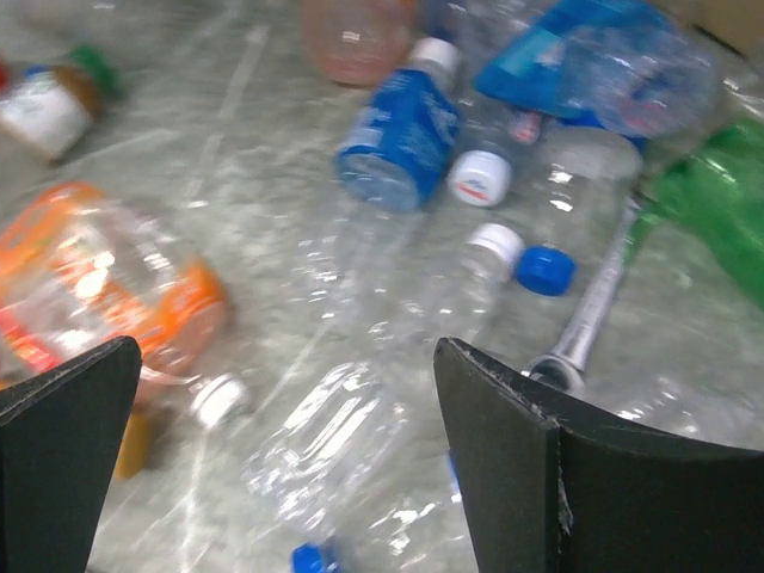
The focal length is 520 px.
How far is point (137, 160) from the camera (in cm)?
41.8
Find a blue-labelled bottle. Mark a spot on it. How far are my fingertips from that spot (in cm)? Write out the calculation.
Where the fingertips would meet: at (286, 349), depth ≈ 14.9 cm
Blue-labelled bottle: at (396, 148), depth ≈ 30.7 cm
Ahead = object depth - fingertip depth = 30.7 - 14.9 = 15.8 cm
Right of the fingertips ≈ 5.9 cm
Down from the fingertips ≈ -9.9 cm
Distance = √(ahead² + right² + down²) = √(15.8² + 5.9² + (-9.9)²) = 19.6 cm
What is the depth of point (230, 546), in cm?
30.9
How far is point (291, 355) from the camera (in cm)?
34.1
